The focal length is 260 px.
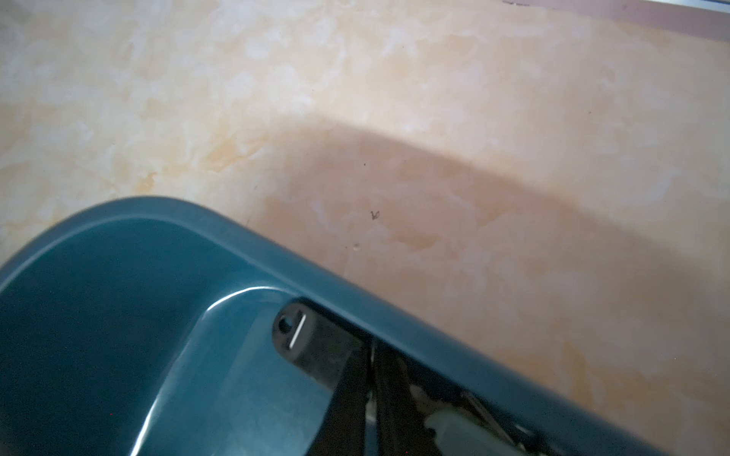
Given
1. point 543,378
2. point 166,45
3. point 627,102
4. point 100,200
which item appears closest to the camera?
point 543,378

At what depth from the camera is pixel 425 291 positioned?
113mm

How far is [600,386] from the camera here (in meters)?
0.095

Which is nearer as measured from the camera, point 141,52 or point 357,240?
point 357,240

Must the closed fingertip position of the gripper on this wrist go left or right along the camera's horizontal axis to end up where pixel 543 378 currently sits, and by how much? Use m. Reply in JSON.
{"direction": "right", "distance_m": 0.067}

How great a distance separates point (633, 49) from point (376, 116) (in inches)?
5.05

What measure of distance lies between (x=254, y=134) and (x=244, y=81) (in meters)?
0.038

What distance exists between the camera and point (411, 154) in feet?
0.426

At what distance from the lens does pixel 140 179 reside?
0.154 m

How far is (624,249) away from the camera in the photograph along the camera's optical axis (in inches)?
4.13

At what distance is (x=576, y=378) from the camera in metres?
0.097

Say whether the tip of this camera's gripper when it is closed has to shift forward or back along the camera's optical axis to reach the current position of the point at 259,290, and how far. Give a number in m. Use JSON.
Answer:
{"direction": "forward", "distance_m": 0.026}

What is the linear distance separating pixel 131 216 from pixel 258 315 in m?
0.064

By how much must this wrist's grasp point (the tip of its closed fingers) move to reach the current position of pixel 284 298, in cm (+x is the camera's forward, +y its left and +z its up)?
(2.2, 3.9, 1.9)

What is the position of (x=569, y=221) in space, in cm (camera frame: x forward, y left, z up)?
(11.1, -8.8, 0.1)

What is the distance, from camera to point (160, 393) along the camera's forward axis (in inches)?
4.58

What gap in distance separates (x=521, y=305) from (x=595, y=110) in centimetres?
9.4

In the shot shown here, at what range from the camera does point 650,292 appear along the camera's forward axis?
0.100 m

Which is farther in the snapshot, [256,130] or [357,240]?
[256,130]

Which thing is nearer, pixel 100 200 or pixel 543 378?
pixel 543 378

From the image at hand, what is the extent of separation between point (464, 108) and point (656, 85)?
0.086 meters

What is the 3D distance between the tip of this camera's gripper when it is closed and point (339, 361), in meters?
0.013

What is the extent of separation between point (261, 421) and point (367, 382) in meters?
0.059

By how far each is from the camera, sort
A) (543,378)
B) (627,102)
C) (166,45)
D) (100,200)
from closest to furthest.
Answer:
(543,378)
(627,102)
(100,200)
(166,45)

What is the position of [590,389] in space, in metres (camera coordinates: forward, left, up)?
(0.095, -0.083, -0.058)

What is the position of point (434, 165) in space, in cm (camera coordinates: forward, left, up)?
(12.7, -3.3, 2.7)

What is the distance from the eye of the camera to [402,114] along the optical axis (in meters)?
0.136
